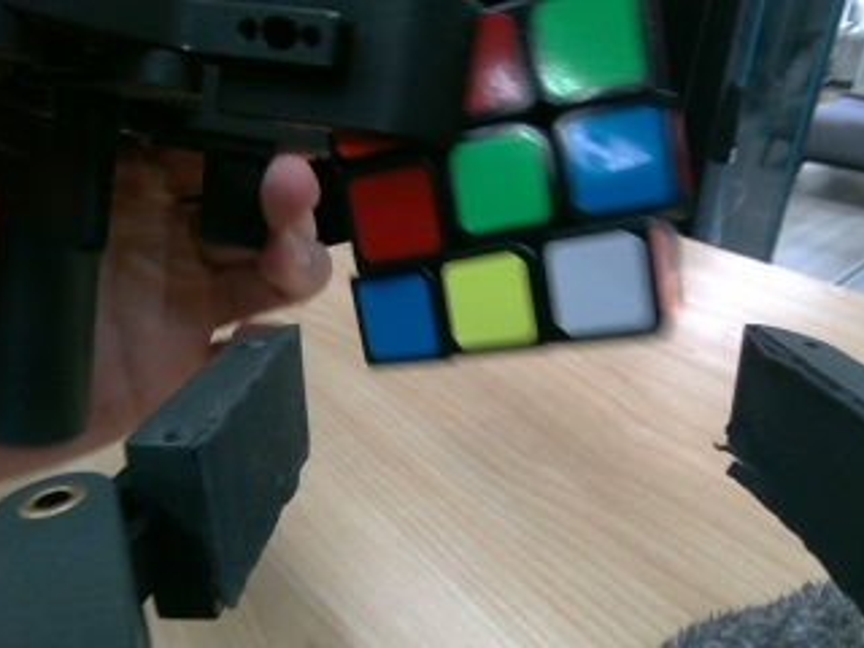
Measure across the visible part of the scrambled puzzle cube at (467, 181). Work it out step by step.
Real size ≈ 4.5 cm
Edge pixels: (340, 197), (683, 155)
Size in pixels = √((683 - 340)² + (197 - 155)²) = 346 px
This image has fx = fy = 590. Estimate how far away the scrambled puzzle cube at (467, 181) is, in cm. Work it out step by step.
Depth = focal length · real size / size in pixels = 590 · 4.5 / 346 = 7.7 cm
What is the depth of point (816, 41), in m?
1.544
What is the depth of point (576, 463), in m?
0.283
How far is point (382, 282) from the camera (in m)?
0.082
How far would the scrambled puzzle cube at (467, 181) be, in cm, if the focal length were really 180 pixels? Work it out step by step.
Depth = focal length · real size / size in pixels = 180 · 4.5 / 346 = 2.3 cm
